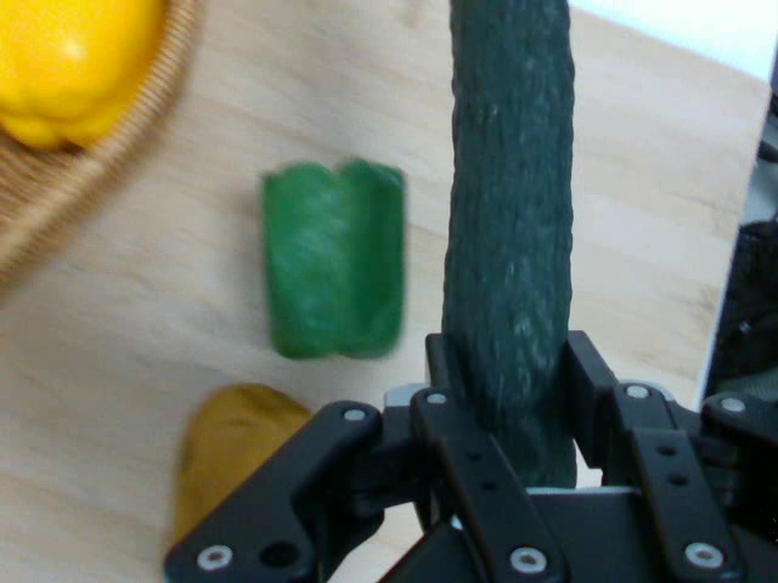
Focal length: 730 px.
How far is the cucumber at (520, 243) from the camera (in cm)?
18.4
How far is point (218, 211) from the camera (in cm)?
34.2
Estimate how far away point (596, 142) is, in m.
0.375
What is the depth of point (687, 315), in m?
0.362
